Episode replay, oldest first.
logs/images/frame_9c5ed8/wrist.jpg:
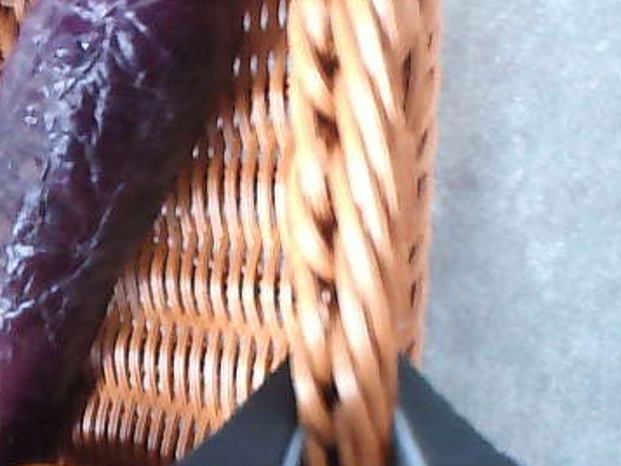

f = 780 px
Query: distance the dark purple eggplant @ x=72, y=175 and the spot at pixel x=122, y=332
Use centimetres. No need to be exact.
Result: 6 cm
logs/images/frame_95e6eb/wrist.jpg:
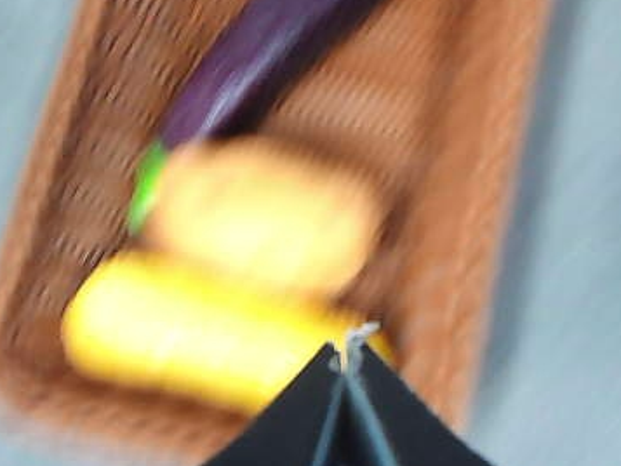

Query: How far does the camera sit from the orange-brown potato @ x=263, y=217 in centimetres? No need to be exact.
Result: 30 cm
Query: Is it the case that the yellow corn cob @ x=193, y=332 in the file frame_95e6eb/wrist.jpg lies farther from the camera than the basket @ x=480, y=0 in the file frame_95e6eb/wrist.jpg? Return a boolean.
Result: False
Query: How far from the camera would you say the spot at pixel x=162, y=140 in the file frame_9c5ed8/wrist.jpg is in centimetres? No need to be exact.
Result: 19 cm
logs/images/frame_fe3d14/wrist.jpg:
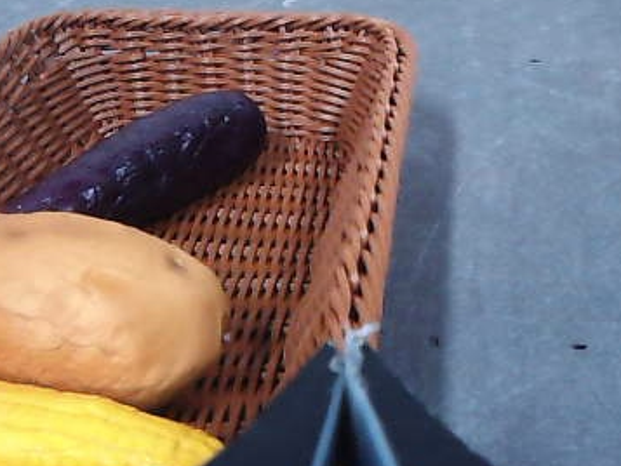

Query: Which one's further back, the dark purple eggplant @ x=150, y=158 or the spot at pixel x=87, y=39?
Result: The spot at pixel x=87, y=39
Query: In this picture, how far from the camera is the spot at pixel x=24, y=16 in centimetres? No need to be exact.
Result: 55 cm
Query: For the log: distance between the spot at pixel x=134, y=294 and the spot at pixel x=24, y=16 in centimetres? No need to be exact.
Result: 40 cm
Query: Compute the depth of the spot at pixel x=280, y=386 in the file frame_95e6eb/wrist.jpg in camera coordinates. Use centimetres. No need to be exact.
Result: 31 cm
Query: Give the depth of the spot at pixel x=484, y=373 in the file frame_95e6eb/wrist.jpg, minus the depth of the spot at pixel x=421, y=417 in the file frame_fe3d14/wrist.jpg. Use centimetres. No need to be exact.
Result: 25 cm
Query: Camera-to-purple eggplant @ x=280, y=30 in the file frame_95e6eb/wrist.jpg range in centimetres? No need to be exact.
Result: 34 cm
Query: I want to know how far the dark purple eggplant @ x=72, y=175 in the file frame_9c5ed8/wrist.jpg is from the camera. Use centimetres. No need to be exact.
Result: 19 cm
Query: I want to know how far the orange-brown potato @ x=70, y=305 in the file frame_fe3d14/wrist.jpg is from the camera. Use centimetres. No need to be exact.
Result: 22 cm
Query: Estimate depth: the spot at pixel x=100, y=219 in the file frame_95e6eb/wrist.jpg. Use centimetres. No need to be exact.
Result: 35 cm
